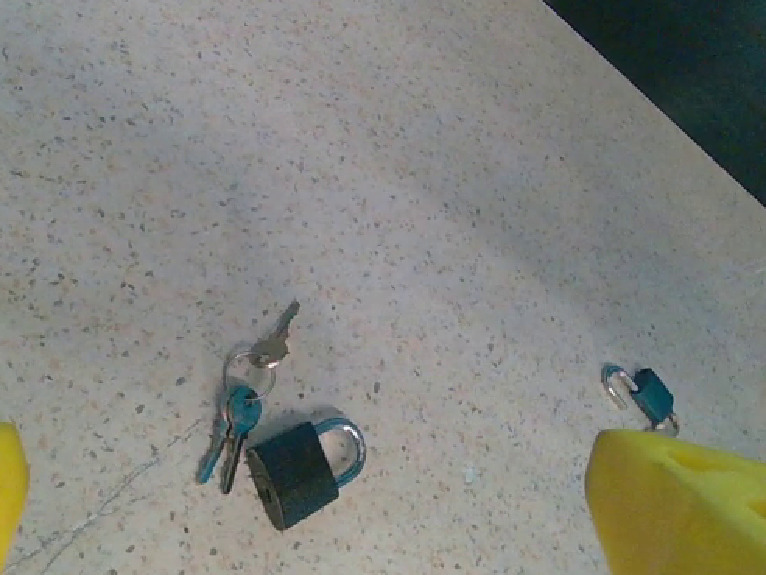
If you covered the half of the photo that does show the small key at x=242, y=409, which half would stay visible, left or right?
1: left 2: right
2
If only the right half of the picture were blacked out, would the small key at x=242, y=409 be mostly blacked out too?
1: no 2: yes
1
